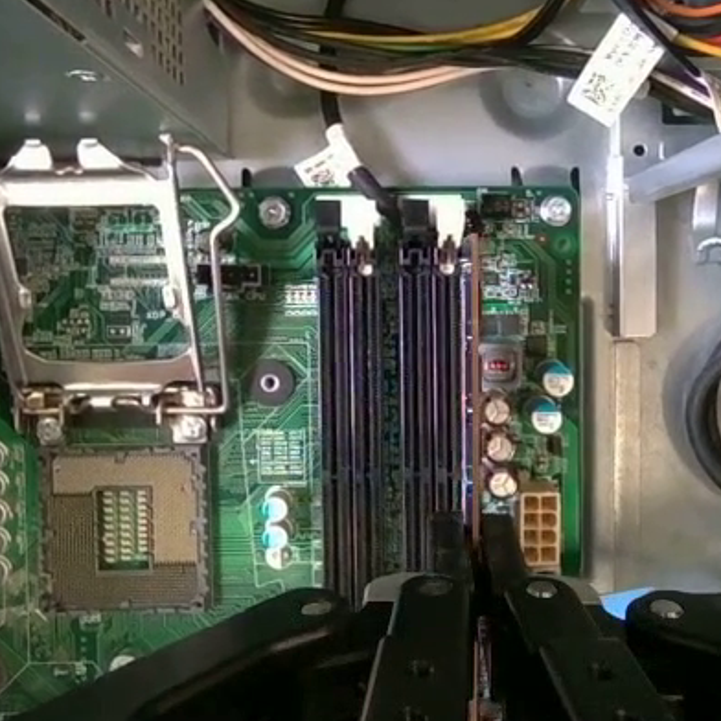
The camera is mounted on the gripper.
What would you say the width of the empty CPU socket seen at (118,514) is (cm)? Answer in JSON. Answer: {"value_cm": 4.0}
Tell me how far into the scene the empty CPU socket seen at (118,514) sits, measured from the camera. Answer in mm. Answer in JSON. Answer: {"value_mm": 186}
